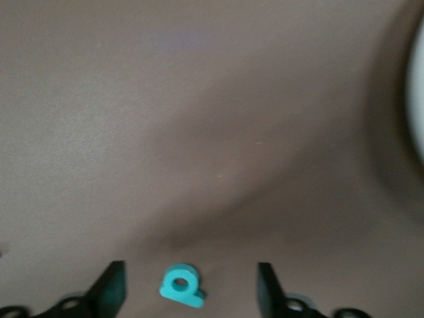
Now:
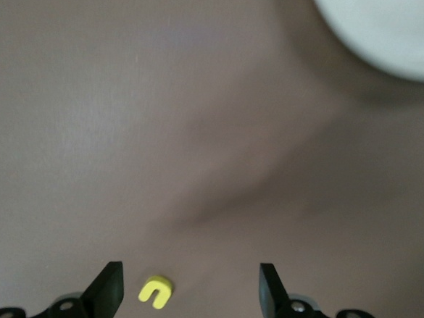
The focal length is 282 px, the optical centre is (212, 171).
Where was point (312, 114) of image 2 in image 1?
[389, 242]
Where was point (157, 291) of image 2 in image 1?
out of view
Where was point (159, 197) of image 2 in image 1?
[221, 313]
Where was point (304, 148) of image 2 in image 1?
[377, 274]
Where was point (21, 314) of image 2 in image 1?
on the gripper
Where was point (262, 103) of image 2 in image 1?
[341, 228]
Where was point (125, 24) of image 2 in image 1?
[212, 141]
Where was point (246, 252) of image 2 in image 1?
out of view
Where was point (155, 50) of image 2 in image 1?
[240, 168]
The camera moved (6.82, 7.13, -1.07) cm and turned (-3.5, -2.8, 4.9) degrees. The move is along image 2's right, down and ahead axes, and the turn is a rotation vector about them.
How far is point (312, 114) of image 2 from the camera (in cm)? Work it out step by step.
Match in image 1: (389, 242)
Lens distortion: small
Without the rotation = (389, 242) rotated by (3.5, 2.8, -4.9) degrees = (411, 210)
Parallax in x = 411 − 312 = 99 px
Pixels from centre = 411 − 212 = 199 px
Depth = (focal length × move right − pixels from centre × move ahead) / parallax = (282 × 6.82 − 199 × (-1.07)) / 99 = (1923.24 − (-212.93)) / 99 = 2136.17 / 99 = 21.6 cm
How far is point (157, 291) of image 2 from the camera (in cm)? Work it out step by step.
Match in image 1: out of view, so can't triangulate
Estimated depth ≈ 24.4 cm
